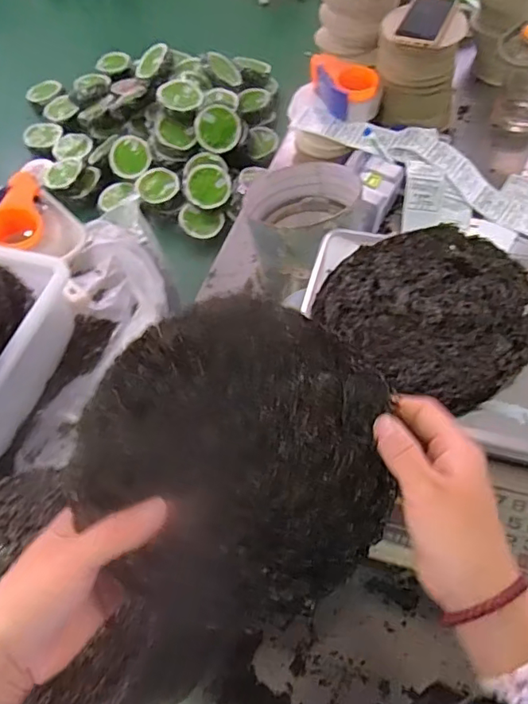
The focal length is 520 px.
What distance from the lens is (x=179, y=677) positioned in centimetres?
63.4

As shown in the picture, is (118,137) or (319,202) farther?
(118,137)

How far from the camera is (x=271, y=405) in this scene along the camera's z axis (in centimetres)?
33.2

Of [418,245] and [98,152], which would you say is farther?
[98,152]

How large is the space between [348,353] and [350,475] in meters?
0.079

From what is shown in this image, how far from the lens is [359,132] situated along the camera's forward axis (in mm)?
1031

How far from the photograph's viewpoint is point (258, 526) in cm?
33.1

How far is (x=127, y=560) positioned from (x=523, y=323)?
405 mm

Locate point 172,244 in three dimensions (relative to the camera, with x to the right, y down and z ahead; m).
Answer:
(-0.373, -0.442, 2.141)

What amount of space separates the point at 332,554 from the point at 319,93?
3.317 ft

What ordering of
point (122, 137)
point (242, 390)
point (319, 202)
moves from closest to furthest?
point (242, 390) < point (319, 202) < point (122, 137)

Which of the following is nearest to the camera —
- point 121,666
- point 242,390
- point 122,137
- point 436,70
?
point 242,390

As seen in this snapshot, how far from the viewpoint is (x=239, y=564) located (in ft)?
1.080

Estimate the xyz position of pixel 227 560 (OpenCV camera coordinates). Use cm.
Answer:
(-2.3, 13.1, 32.7)

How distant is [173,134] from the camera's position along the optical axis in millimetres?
1983

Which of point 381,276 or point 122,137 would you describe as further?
point 122,137

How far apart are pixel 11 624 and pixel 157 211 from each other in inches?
76.30

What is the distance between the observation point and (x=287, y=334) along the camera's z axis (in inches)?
13.07

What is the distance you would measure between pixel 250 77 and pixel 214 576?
2335 mm

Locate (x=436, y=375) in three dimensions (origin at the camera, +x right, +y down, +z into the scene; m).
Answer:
(0.155, 0.021, 0.471)

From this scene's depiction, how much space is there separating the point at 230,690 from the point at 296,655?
8.8 cm

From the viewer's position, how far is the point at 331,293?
0.532 meters

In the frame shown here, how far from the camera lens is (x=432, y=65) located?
103.5 centimetres
